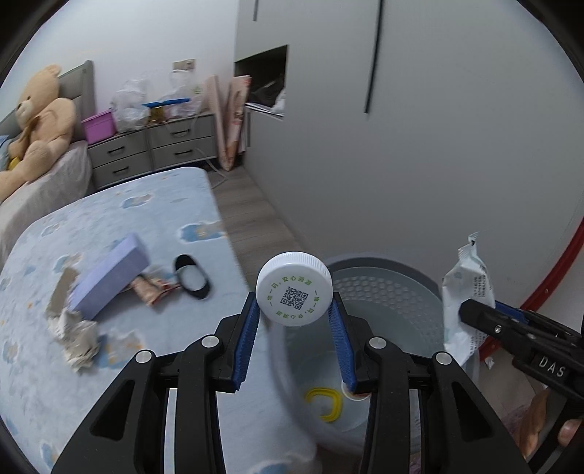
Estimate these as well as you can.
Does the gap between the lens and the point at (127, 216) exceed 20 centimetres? yes
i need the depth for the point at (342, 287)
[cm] 33.1 centimetres
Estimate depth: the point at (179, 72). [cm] 106.5 centimetres
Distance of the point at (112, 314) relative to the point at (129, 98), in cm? 137.0 centimetres
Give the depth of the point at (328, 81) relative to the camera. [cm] 54.0 centimetres
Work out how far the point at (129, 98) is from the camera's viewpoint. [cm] 83.2 centimetres
